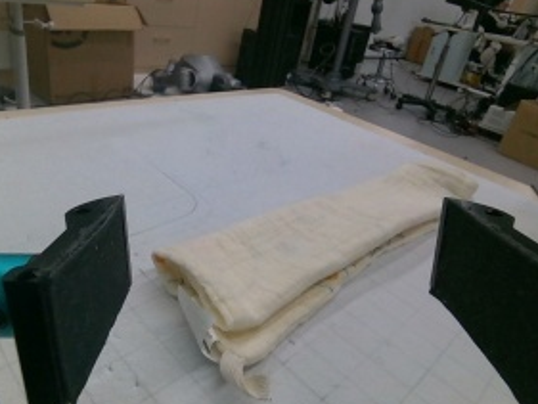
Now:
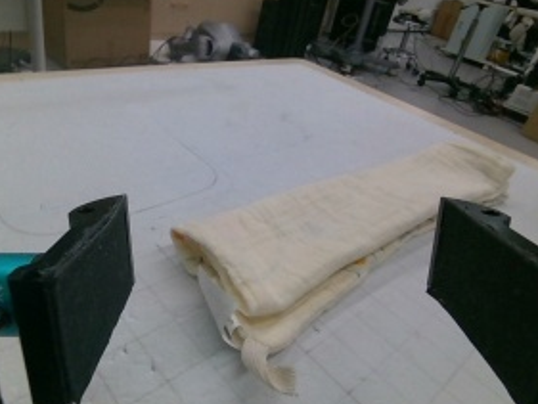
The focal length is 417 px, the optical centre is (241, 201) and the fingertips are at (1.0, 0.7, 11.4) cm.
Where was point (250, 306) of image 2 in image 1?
[227, 321]
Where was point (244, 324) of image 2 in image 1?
[222, 338]
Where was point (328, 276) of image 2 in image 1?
[302, 292]
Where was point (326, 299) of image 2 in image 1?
[300, 313]
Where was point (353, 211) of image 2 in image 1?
[325, 230]
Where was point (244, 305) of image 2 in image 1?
[221, 320]
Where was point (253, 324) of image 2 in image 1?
[231, 338]
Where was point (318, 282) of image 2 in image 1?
[292, 297]
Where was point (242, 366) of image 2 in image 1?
[221, 378]
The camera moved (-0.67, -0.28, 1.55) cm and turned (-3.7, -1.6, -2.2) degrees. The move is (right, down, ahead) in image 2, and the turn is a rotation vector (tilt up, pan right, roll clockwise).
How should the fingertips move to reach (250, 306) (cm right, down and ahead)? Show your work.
Match in image 1: (227, 321)
Lens distortion: small
Corrected for the turn = (227, 321) rotated by (3.7, 1.6, 2.2) degrees = (235, 292)
Disparity in x = 235 - 250 = -15 px
Pixels from centre = 235 - 241 = -6 px
Depth = (focal length * move right - pixels from centre * move ahead) / disparity = (417 * (-0.67) - (-6) * 1.55) / (-15) = (-279.39 - (-9.3)) / (-15) = -270.09 / (-15) = 18.0 cm
Right of the camera = (x - centre x) * depth / focal length = (250 - 241) * 18.0 / 417 = 0.4 cm
Down from the camera = (y - centre y) * depth / focal length = (306 - 201) * 18.0 / 417 = 4.5 cm
From the fingertips = (right, down, depth) - fingertips = (0.4, 4.5, 18.0) - (1.0, 0.7, 11.4) = (-0.6, 3.8, 6.6) cm
Is that point where the fingertips would close? no
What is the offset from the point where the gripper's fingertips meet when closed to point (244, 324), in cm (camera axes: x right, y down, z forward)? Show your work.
Match in image 1: (222, 338)
Lens distortion: small
Corrected for the turn = (222, 338) rotated by (3.7, 1.6, 2.2) degrees = (229, 308)
Disparity in y = 308 - 324 = -16 px
Pixels from centre = 308 - 201 = 107 px
Depth = (focal length * move down - pixels from centre * move ahead) / disparity = (417 * (-0.28) - 107 * 1.55) / (-16) = (-116.76 - 165.85) / (-16) = -282.61 / (-16) = 17.7 cm
Right of the camera = (x - centre x) * depth / focal length = (244 - 241) * 17.7 / 417 = 0.1 cm
Down from the camera = (y - centre y) * depth / focal length = (324 - 201) * 17.7 / 417 = 5.2 cm
From the fingertips = (right, down, depth) - fingertips = (0.1, 5.2, 17.7) - (1.0, 0.7, 11.4) = (-0.9, 4.5, 6.3) cm
Is that point where the fingertips would close? no
